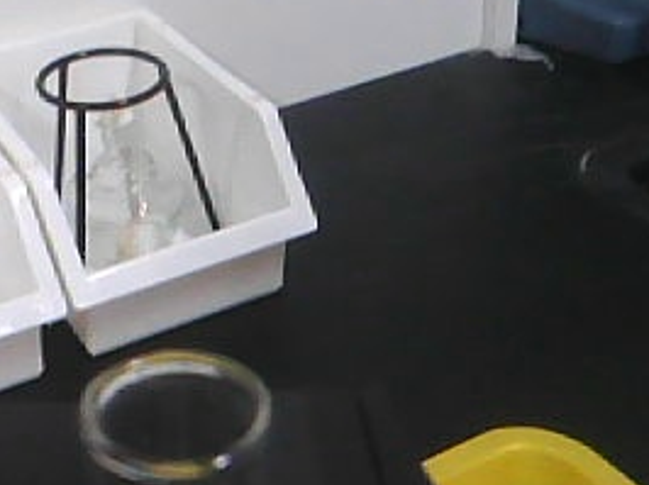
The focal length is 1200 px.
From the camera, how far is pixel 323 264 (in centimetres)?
77.4

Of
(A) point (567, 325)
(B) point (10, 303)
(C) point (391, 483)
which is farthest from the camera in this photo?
(A) point (567, 325)

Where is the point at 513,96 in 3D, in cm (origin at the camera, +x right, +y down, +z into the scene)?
(14.6, -11.5, 96.0)

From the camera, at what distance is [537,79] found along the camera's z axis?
0.984 metres

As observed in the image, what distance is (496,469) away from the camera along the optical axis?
1.931 feet

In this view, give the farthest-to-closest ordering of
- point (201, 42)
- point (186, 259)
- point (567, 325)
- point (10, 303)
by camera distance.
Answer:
point (201, 42) → point (567, 325) → point (186, 259) → point (10, 303)

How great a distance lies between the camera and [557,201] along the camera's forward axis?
834 millimetres

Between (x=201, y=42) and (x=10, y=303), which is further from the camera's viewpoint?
(x=201, y=42)

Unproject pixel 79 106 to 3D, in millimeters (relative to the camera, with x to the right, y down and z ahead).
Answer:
(-139, -78, 671)

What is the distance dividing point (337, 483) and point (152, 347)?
2.001ft

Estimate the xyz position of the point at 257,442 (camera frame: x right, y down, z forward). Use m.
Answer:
(-0.006, 0.017, 0.100)

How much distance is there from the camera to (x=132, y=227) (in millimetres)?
748

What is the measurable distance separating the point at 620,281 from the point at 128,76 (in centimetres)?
32.5

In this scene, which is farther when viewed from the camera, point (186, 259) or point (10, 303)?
point (186, 259)

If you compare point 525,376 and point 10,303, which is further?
point 525,376

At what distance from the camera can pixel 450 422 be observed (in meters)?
0.652

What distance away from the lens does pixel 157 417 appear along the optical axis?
0.331ft

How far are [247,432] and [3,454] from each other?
0.021 m

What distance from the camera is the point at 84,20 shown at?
823 millimetres

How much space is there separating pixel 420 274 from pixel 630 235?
0.460 feet

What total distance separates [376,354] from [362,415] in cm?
59.5

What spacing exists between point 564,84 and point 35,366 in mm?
504

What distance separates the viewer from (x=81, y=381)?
672 mm
